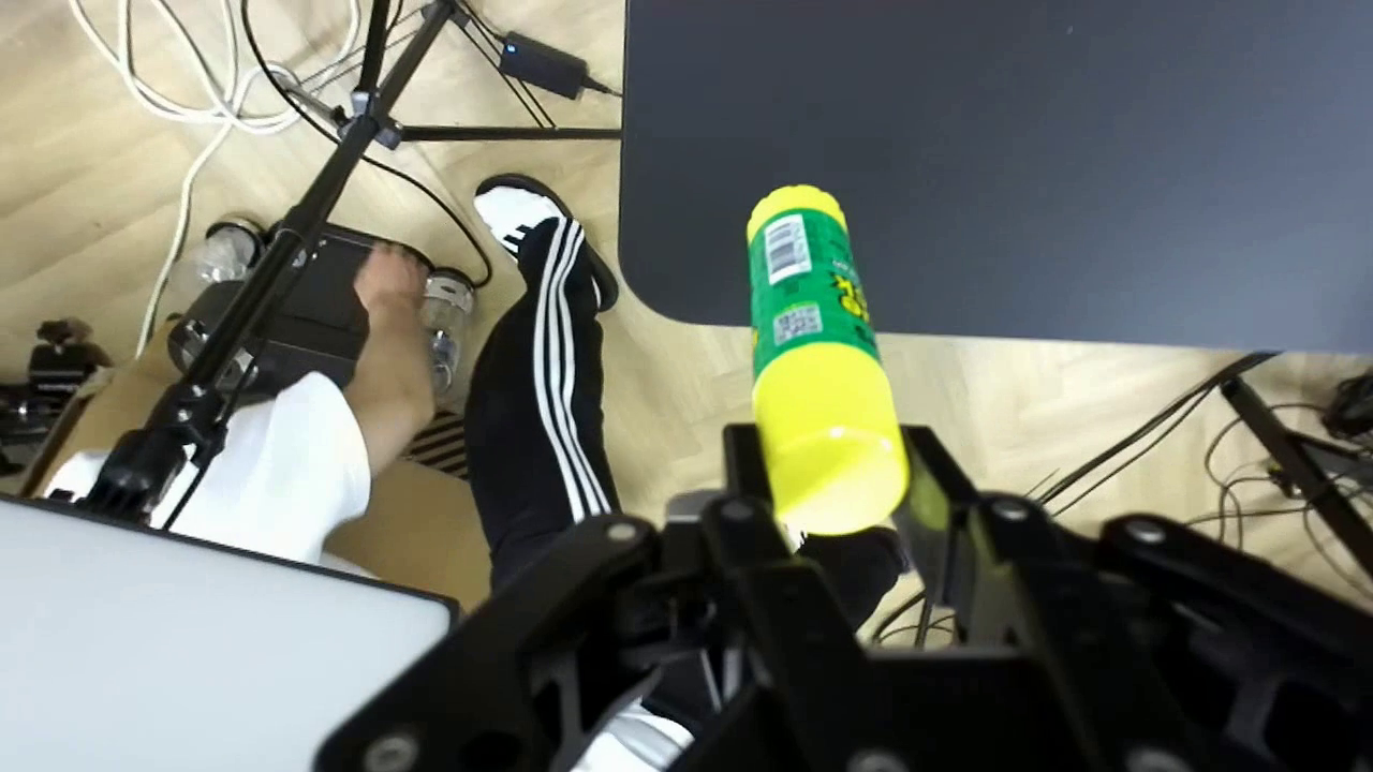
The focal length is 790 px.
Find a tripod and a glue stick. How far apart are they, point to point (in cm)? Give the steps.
Tripod: pixel (188, 416), depth ≈ 43.9 cm
Glue stick: pixel (837, 462), depth ≈ 15.1 cm
Gap across the image ≈ 30.8 cm
Depth gap = 43.9 − 15.1 = 28.8 cm
Straight-line distance = √(gap across the image² + depth gap²) = √(30.8² + 28.8²) = 42.2 cm
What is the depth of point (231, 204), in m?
1.255
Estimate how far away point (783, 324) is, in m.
0.178
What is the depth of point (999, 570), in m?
0.107
